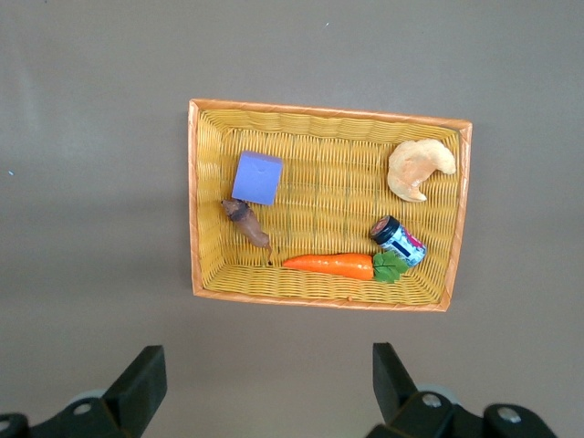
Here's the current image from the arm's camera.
[request] How far is the yellow basket located at (193, 202) from where the fingertips are? Roughly is fine. Tell me briefly.
[reply] 0.36 m, roughly.
